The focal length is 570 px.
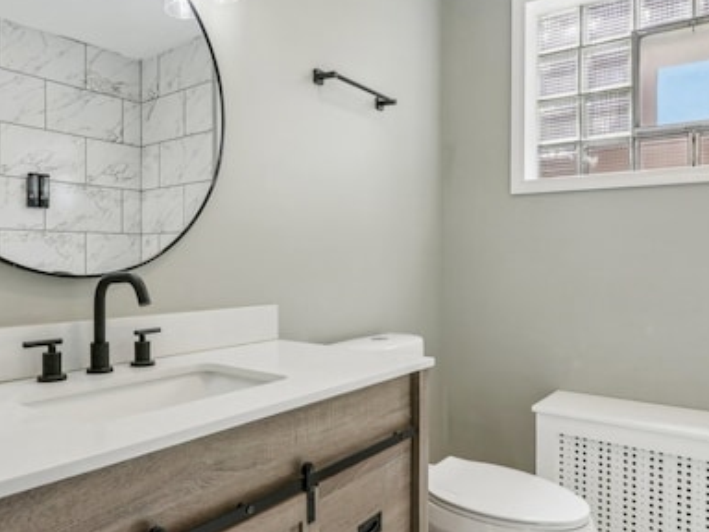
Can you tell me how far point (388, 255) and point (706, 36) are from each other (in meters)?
1.50

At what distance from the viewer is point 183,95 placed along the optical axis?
1484mm

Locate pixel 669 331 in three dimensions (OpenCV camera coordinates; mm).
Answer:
(1199, 254, 2308)

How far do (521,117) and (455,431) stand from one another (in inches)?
57.3

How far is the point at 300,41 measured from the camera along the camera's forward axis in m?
1.90

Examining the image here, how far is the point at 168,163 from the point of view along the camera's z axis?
4.73 feet

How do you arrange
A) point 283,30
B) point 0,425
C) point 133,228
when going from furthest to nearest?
point 283,30
point 133,228
point 0,425

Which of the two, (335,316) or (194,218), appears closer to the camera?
(194,218)

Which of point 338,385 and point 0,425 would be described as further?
point 338,385

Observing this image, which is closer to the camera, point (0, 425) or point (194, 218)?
point (0, 425)

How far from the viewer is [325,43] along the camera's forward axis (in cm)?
201

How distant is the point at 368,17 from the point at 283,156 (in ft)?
2.58

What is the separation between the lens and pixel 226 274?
1624 millimetres

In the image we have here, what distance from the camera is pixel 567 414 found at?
219cm

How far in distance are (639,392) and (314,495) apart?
1781mm

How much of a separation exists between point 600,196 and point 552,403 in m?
0.86

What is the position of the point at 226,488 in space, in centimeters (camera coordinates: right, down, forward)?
(-20, 35, 88)

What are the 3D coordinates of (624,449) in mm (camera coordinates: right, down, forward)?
(949, 652, 2104)

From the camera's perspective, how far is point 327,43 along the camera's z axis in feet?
6.63

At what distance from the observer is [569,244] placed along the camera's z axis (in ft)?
8.19

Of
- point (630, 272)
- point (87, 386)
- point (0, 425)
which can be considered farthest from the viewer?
point (630, 272)

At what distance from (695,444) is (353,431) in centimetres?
141

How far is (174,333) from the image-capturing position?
1.43 m
